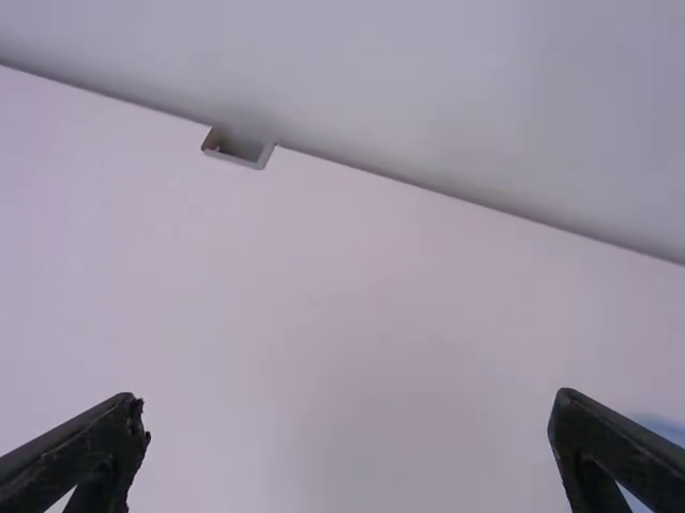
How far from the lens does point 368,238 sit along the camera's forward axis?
14.40 inches

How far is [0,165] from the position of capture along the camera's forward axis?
382 mm

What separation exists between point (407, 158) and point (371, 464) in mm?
262

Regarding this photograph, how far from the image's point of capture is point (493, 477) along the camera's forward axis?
29.4 centimetres

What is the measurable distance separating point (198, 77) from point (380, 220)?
21.7cm

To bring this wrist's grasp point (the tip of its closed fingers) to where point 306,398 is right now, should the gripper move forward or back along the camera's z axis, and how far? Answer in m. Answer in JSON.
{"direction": "forward", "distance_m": 0.216}

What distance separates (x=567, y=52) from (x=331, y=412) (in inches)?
11.35

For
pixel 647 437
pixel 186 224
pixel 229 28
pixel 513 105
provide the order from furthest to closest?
pixel 186 224 > pixel 229 28 > pixel 513 105 > pixel 647 437

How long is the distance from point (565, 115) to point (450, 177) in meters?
0.12

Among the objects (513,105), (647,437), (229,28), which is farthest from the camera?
(229,28)

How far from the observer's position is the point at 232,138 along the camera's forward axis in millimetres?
439

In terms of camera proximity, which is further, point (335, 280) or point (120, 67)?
point (120, 67)

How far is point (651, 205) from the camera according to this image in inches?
13.58

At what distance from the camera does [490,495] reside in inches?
11.39

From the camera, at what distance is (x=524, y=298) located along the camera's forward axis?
348mm

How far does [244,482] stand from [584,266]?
324 millimetres

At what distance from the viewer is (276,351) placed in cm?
32.4

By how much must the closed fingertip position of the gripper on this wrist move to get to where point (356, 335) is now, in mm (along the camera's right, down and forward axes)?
(10, 23, 236)

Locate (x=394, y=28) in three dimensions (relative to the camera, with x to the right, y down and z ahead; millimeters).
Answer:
(34, -159, 284)

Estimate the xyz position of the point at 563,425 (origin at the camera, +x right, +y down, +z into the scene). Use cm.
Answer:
(4.7, 3.5, 8.9)

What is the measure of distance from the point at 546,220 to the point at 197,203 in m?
0.33

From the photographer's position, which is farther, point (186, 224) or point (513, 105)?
point (186, 224)

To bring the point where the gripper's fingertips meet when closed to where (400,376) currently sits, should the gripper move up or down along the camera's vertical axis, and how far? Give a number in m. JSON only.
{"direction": "down", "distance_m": 0.053}

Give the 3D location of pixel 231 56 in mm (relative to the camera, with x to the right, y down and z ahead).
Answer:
(-95, -174, 354)

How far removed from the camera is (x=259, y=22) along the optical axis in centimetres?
31.6

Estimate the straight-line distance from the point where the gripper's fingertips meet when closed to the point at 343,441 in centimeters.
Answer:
22.6
